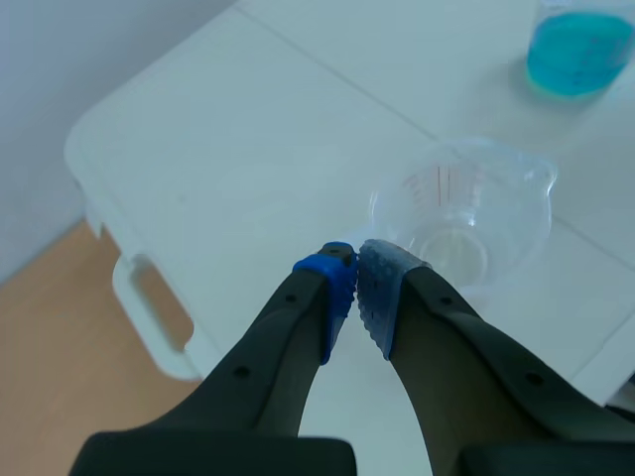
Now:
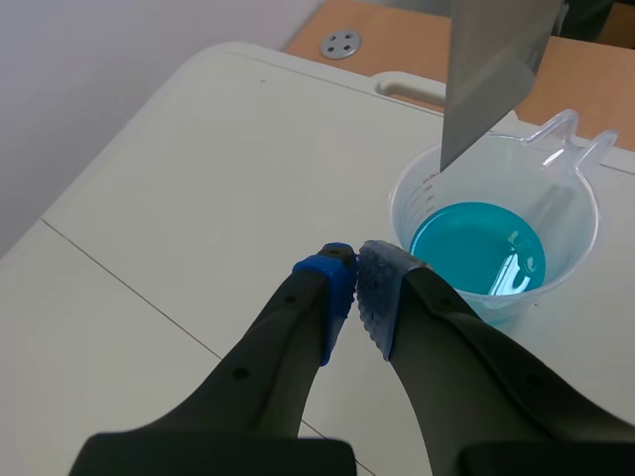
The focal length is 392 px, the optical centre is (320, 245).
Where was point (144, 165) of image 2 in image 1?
out of view
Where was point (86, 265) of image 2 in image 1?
[260, 32]
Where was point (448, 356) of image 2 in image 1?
on the gripper
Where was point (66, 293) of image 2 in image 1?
[244, 47]
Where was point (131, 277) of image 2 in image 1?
[296, 42]
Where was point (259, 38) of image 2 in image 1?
out of view
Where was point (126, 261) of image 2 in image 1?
[293, 32]
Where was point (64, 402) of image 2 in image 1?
[240, 107]
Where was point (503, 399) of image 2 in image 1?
on the gripper
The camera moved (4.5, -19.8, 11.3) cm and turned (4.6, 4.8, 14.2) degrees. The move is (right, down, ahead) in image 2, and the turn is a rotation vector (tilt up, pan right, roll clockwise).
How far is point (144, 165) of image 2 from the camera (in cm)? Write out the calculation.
In image 1: out of view, so can't triangulate
Depth ≈ 38.0 cm
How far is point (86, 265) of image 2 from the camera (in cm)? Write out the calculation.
In image 1: (260, 32)
Lens distortion: small
Without the rotation = (260, 32) rotated by (-4.6, -4.8, -14.2) degrees = (183, 91)
Shift in y = 91 − 265 = -174 px
Pixels from centre = 91 − 245 = -154 px
Depth = (focal length × move down − pixels from centre × move ahead) / shift = (392 × (-19.8) − (-154) × 11.3) / (-174) = (-7761.6 − (-1740.2)) / (-174) = -6021.4 / (-174) = 34.6 cm
